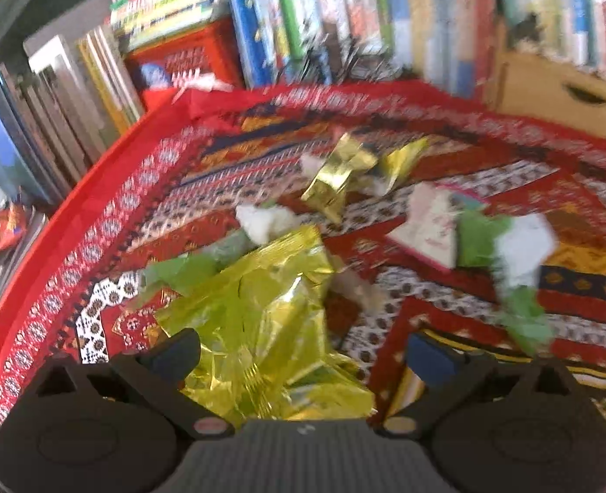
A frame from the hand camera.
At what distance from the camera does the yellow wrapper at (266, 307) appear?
approximately 7.1in
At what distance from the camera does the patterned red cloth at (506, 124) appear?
approximately 12.7in
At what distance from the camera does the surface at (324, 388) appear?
approximately 6.3in
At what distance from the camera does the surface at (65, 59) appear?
approximately 13.5in
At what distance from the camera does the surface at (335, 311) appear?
approximately 9.2in
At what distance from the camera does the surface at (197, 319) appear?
approximately 8.7in
